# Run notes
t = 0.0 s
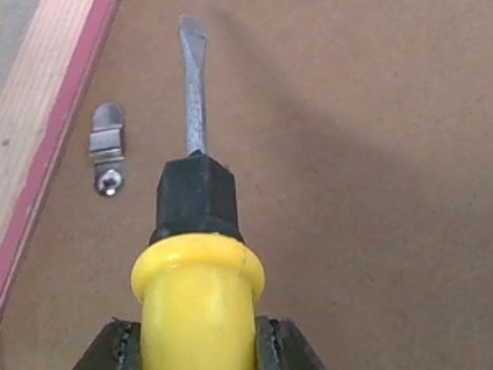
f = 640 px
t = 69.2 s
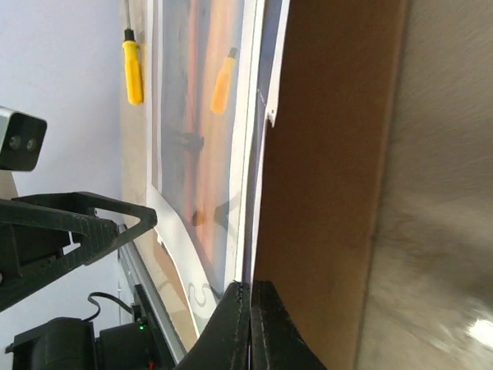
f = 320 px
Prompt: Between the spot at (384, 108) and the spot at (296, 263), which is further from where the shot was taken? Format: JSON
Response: {"estimate": "spot at (296, 263)"}

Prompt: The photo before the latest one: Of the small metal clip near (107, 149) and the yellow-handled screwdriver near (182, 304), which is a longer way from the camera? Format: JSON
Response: {"estimate": "small metal clip"}

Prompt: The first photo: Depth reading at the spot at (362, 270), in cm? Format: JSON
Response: {"estimate_cm": 13.6}

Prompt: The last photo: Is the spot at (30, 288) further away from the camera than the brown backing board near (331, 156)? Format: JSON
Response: {"estimate": true}

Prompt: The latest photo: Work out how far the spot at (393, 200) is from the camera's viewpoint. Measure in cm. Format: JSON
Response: {"estimate_cm": 10.2}

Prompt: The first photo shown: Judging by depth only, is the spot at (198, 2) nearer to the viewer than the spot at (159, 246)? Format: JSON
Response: {"estimate": false}

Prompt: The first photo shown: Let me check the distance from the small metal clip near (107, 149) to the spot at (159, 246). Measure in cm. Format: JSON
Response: {"estimate_cm": 7.0}

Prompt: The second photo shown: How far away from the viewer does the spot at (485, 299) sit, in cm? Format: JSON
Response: {"estimate_cm": 8.0}

